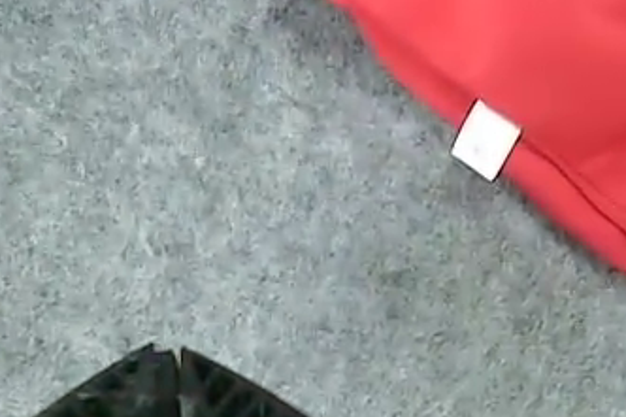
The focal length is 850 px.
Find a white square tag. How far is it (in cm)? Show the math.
Position in the image: (483, 144)
Edges: (470, 164), (500, 115)
Span in pixels = √((500 - 470)² + (164 - 115)²) = 57 px
Actual span ≈ 1.5 cm
Distance = focal length · actual span / span in pixels = 850 · 1.5 / 57 = 22.4 cm
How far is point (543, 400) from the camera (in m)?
0.251
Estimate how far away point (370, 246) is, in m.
0.231
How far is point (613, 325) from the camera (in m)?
0.253
